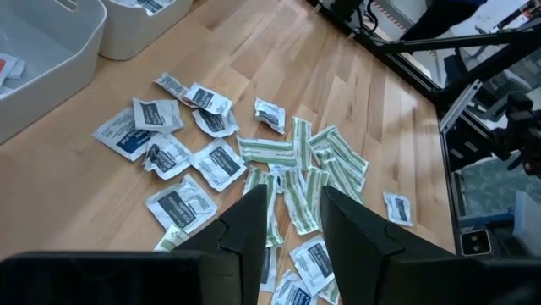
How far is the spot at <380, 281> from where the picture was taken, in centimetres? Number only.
6.2

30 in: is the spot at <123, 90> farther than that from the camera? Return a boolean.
false

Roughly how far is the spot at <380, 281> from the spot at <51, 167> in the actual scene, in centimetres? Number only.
27.5

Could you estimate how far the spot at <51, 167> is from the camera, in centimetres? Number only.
23.3

